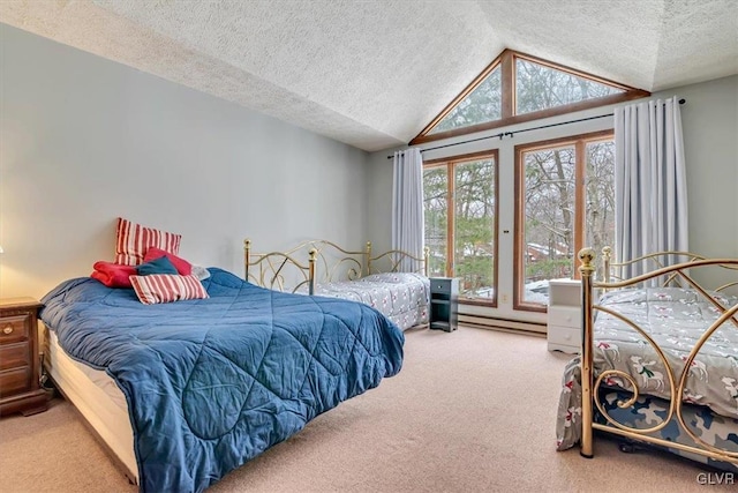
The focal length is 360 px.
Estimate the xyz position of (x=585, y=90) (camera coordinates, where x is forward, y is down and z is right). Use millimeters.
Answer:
(3762, -1613, 2240)

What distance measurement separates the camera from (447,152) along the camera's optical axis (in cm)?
465

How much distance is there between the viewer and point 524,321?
406 cm

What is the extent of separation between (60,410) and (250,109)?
9.60 ft

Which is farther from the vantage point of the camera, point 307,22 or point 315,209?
point 315,209

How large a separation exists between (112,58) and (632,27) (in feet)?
12.6

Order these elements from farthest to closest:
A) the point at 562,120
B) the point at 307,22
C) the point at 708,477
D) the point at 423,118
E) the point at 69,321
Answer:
the point at 423,118 > the point at 562,120 > the point at 307,22 > the point at 69,321 > the point at 708,477

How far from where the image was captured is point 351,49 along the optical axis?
123 inches

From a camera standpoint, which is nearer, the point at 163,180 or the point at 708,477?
the point at 708,477

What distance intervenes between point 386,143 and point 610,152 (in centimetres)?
258

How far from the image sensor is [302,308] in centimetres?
197

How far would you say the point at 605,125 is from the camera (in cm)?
360

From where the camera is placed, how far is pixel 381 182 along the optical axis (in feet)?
17.2

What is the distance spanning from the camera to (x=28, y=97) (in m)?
2.44

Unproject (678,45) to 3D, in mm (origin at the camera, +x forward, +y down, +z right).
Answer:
(2652, -1466, 2262)

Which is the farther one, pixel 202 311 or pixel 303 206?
pixel 303 206

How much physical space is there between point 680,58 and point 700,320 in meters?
2.06

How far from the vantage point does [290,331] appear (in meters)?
1.68

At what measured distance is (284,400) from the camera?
1565mm

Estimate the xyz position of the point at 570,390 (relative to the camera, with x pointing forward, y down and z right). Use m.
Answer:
(1.69, 0.67, 0.94)

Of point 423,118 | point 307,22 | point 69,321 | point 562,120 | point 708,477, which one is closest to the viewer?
point 708,477

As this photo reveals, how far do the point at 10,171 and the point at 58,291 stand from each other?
86 centimetres

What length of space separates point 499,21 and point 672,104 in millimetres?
1698
